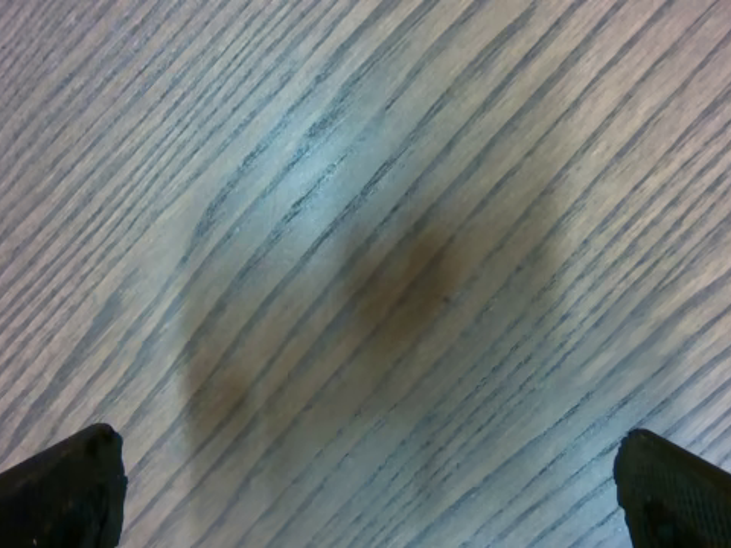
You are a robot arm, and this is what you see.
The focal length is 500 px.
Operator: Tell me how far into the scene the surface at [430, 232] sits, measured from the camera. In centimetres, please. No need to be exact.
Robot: approx. 14 centimeters
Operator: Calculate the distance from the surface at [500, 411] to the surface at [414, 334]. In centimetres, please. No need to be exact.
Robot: approx. 4 centimeters
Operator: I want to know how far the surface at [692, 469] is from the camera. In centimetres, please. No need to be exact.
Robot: approx. 7 centimeters
